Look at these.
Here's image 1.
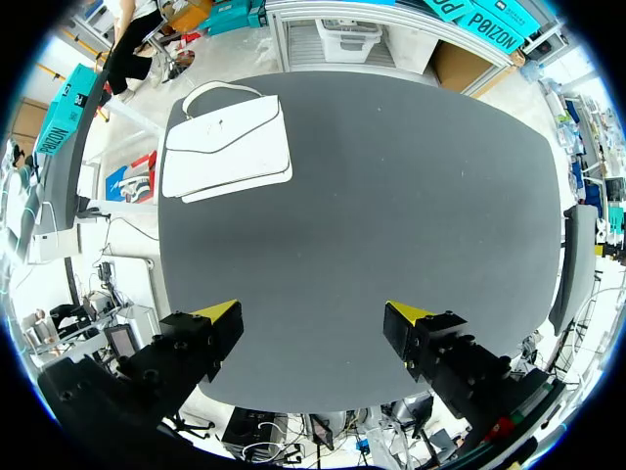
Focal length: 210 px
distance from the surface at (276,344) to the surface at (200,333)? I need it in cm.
30.0
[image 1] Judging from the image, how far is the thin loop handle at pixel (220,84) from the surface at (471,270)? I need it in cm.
61.2
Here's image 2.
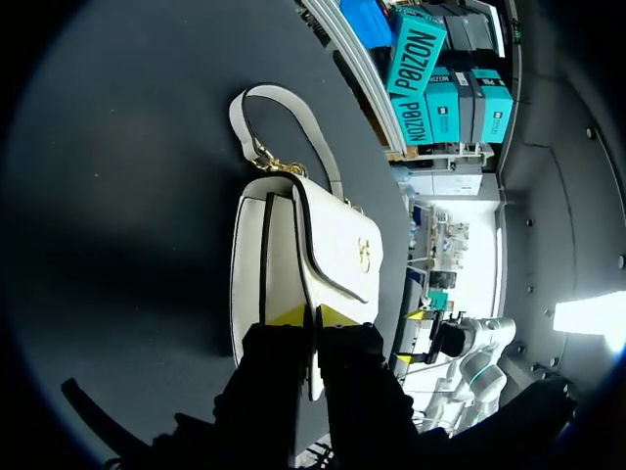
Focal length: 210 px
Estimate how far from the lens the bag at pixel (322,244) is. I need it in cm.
11.3
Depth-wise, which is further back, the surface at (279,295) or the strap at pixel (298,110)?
strap at pixel (298,110)
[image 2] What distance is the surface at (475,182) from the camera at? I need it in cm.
343.5
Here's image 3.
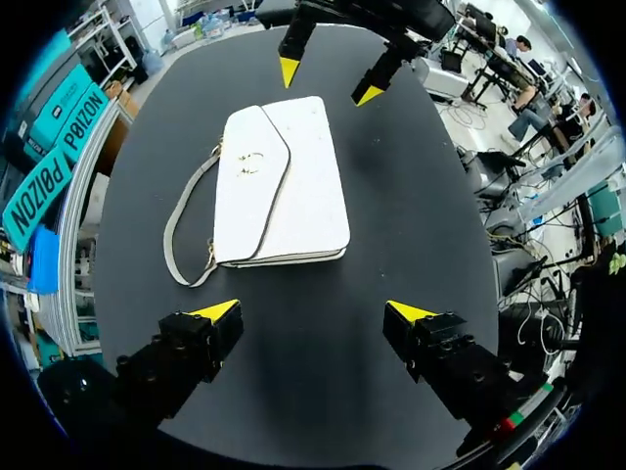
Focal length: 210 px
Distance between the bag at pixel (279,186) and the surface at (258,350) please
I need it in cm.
18.1
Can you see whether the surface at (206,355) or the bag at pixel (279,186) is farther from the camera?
bag at pixel (279,186)
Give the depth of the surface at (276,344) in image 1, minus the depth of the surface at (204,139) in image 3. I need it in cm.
4.3
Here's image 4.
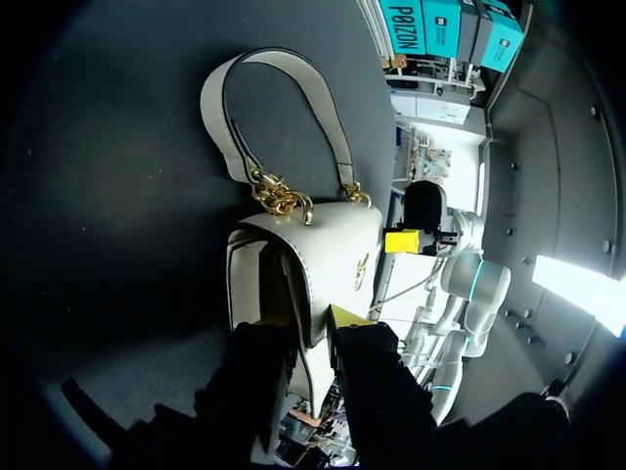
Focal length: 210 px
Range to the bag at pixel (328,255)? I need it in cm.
10.4
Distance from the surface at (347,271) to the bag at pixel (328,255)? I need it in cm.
3.1
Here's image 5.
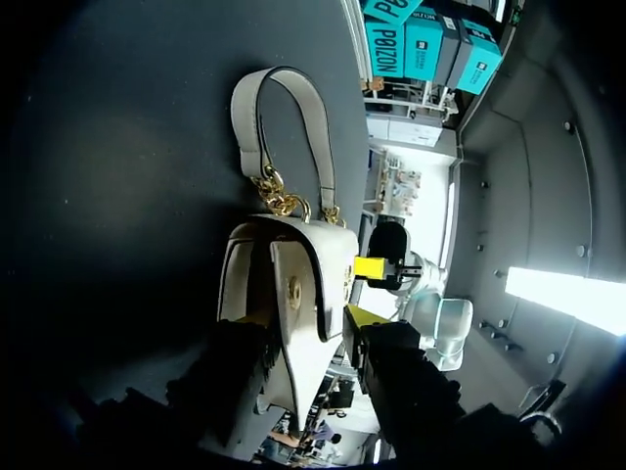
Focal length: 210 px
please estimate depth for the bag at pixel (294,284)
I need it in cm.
9.5
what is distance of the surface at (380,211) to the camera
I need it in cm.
474.1
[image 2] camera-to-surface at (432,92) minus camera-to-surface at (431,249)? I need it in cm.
-378.8
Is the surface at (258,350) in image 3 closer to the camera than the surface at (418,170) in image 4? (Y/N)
Y
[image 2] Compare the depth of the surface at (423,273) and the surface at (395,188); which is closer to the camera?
surface at (395,188)
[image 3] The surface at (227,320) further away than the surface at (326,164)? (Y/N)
N
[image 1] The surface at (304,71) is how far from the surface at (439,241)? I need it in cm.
39.5
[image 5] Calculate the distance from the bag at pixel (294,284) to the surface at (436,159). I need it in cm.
586.0
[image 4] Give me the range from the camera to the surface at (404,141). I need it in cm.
423.3
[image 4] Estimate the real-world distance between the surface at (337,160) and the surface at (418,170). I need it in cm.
528.8
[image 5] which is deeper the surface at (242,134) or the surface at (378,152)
surface at (378,152)
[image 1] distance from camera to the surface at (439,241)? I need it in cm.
31.4
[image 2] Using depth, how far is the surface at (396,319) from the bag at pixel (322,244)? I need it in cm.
76.2
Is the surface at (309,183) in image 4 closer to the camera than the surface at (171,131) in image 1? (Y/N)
Y
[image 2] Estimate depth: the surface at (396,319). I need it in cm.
71.6
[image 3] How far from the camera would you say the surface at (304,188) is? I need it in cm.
18.9
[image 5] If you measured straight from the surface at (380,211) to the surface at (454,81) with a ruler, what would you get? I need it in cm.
423.8
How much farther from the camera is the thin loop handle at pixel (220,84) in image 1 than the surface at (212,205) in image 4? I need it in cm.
20.7
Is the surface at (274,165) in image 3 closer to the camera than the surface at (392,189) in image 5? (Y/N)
Y
